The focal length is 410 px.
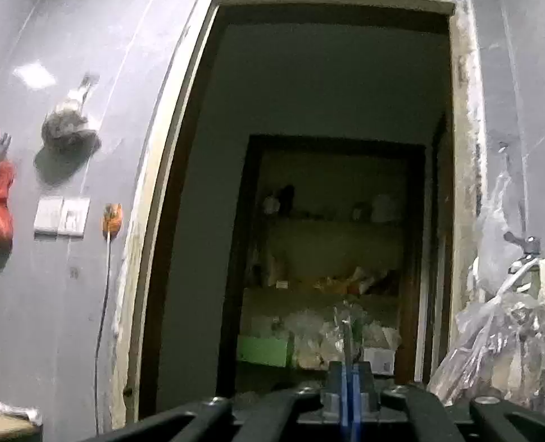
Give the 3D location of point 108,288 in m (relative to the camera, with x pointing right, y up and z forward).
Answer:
(-0.370, -0.139, 0.871)

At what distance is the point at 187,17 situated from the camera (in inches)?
41.92

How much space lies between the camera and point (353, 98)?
212.4 cm

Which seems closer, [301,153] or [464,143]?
[464,143]

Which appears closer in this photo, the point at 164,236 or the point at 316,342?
the point at 164,236

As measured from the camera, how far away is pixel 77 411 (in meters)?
0.803

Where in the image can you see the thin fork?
[348,336]

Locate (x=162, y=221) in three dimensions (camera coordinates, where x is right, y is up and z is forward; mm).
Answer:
(-261, 4, 969)

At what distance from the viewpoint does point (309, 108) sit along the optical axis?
2.236 m

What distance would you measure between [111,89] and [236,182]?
1196 mm

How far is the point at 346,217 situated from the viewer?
2123mm

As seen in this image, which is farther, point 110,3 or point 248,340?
point 248,340

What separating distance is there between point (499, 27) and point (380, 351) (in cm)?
146.9

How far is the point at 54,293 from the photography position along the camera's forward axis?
2.924 feet

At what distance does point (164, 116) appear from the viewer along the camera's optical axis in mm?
981

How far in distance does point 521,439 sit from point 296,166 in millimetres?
2241

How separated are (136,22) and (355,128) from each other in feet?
4.565

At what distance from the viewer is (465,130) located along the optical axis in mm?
855
